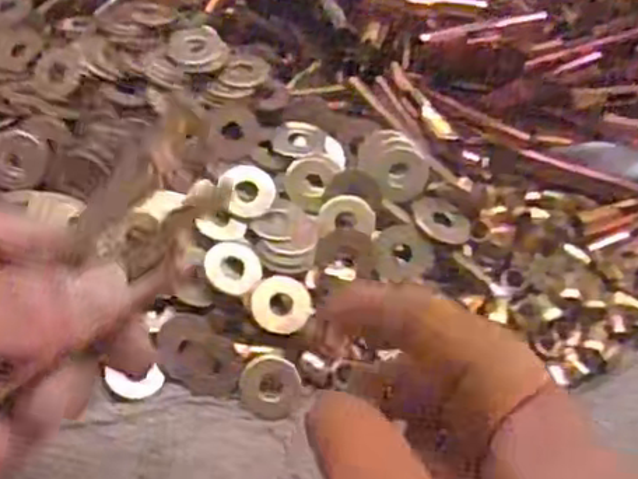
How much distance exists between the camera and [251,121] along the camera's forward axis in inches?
13.13

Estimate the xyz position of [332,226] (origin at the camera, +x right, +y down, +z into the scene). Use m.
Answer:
(0.004, -0.005, 0.322)

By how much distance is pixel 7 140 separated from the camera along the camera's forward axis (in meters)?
0.313

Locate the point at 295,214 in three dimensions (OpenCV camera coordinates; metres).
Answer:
(-0.009, -0.009, 0.322)

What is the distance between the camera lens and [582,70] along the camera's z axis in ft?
1.168

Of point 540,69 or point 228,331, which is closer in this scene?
point 228,331

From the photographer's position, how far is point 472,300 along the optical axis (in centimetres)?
31.8

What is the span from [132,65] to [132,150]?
0.035m

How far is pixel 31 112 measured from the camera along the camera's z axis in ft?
1.048

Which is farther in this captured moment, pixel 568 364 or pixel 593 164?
pixel 593 164

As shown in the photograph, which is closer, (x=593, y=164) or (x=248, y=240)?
(x=248, y=240)

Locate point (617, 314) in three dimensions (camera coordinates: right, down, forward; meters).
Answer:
(0.108, 0.028, 0.333)

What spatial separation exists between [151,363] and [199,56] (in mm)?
119

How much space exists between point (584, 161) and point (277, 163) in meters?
0.124

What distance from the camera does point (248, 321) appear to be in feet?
0.993

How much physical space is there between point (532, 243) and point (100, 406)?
0.171 m

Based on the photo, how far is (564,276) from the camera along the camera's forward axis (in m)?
0.330

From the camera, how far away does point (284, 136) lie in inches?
13.36

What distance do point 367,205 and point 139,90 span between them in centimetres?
9.5

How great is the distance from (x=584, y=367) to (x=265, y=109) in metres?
0.150

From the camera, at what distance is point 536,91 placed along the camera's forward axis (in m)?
0.359
